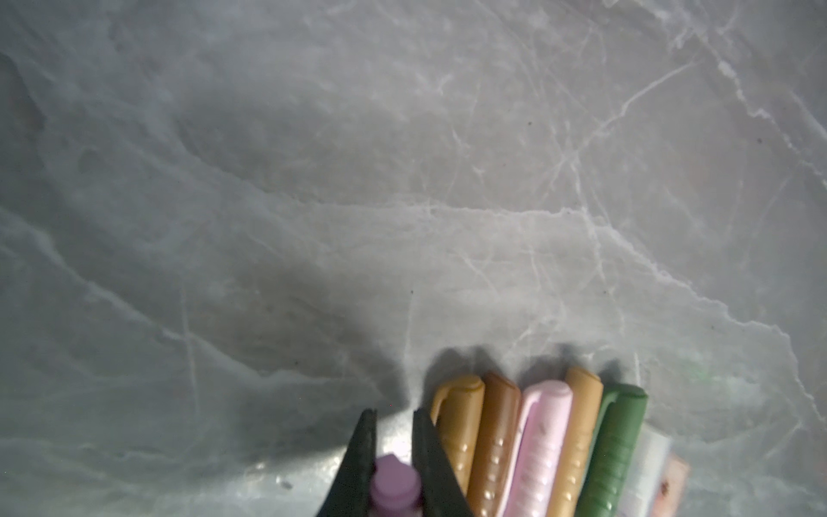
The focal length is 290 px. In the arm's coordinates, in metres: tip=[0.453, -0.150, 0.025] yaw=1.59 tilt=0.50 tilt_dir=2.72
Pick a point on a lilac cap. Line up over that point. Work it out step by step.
Lilac cap: pixel (397, 487)
Where the gripper would land: (388, 413)
Gap right in the picture ~ -0.007 m (as if seen from straight overhead; perspective puts the point's pixel right of the landing spot)
Gap up in the picture ~ 0.005 m (as if seen from straight overhead; perspective puts the point's pixel below the landing spot)
Picture right, in the arm's axes = (cos(yaw), sin(yaw)) = (cos(1.59), sin(1.59)) = (-0.019, 1.000)
Picture up, in the arm's axes = (-sin(yaw), cos(yaw)) = (-1.000, -0.019)
Move = gap right * picture right + gap up * picture up = -0.007 * (-0.019, 1.000) + 0.005 * (-1.000, -0.019) = (-0.005, -0.007) m
Goal = tip + move = (0.453, -0.150) + (-0.005, -0.007) = (0.448, -0.157) m
Length of the move = sqrt((-0.005)**2 + (-0.007)**2) = 0.009 m
Lined up before moving (within 0.02 m)? 0.009 < 0.02, so yes
